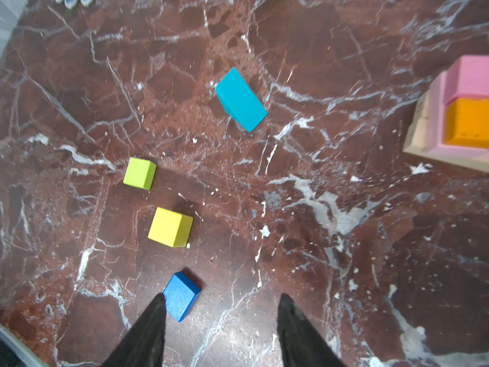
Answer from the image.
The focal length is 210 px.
From the wrist camera's view, on which side of the gripper, right or left, could another object sit while sharing the lime cube at (140, 173)'s side?
left
Sideways bump of the yellow cube at (170, 227) with the gripper: leading edge is left or right, camera view?
left
After a left-right flip of the image, is the teal block at (240, 98) to the right or left of the lime cube at (140, 173)?
left
Pulling a blind down over this picture from the top, which disappears first: the blue cube at (181, 295) or the teal block at (240, 98)?
the teal block
Suppose you trimmed away the left half of the picture. Would most of the yellow cube at (170, 227) remain?
no
